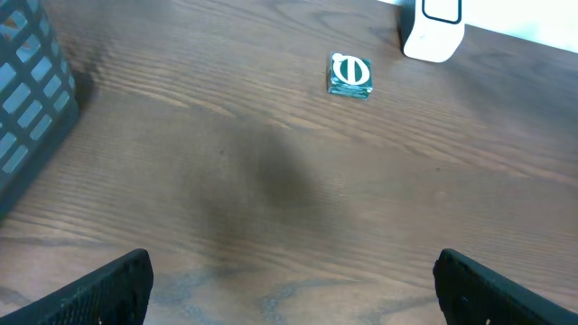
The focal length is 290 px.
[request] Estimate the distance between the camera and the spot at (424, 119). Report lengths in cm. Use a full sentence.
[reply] In this image, the depth of the spot at (424, 119) is roughly 44.8cm.
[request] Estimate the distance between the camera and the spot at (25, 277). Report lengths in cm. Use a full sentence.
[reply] The spot at (25, 277) has a depth from the camera of 26.4cm.
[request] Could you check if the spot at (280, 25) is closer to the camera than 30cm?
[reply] No.
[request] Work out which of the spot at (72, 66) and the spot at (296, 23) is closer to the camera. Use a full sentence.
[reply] Of the spot at (72, 66) and the spot at (296, 23), nearest the camera position is the spot at (72, 66).
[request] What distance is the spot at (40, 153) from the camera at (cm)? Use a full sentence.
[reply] In camera coordinates, the spot at (40, 153) has a depth of 29.5cm.
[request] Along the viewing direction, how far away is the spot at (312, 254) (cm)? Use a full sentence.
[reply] The spot at (312, 254) sits 32.4cm from the camera.
